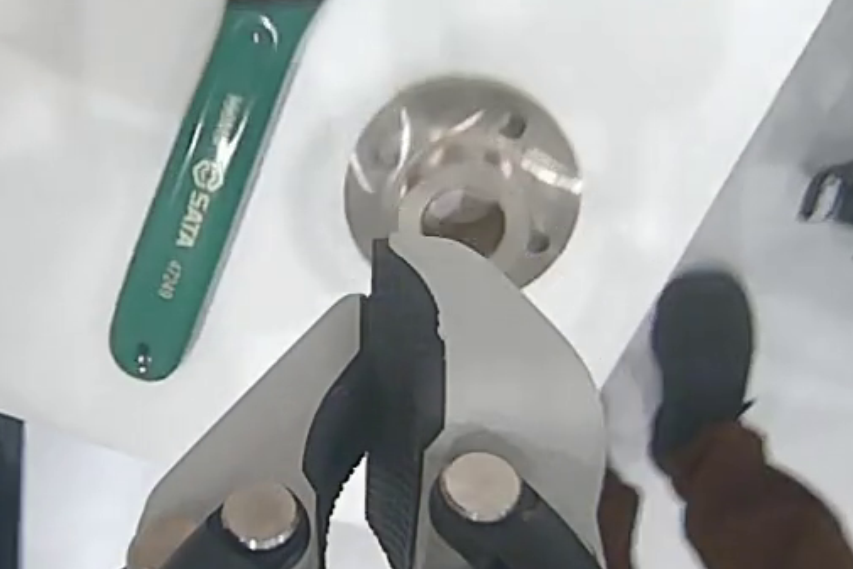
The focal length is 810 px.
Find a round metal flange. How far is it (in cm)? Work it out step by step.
Location: (463, 186)
Opposite edges: (353, 149), (580, 199)
Size in pixels = √((580 − 353)² + (199 − 149)²) = 232 px
Actual size ≈ 5.5 cm
Distance from the camera = focal length × actual size ÷ size in pixels = 810 × 5.5 ÷ 232 = 19.2 cm
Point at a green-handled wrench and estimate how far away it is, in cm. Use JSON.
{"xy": [254, 65], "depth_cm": 18.2}
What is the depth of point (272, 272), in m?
0.216
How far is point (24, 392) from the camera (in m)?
0.242
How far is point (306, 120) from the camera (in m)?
0.195
